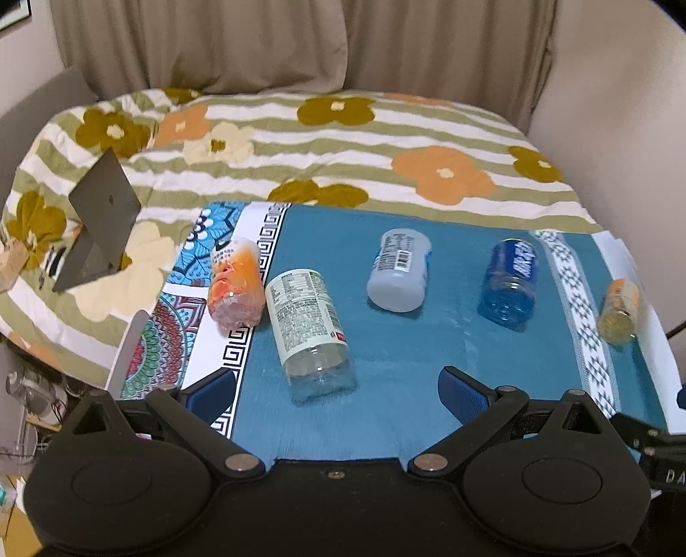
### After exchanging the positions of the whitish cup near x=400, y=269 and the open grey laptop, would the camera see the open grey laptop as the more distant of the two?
no

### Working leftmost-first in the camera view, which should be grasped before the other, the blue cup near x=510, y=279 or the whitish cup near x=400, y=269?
the whitish cup

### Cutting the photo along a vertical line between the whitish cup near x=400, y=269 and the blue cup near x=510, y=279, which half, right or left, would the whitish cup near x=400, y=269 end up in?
left

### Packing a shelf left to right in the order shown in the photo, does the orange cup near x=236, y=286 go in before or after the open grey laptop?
after

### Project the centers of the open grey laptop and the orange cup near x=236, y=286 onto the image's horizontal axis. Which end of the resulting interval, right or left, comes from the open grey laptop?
left

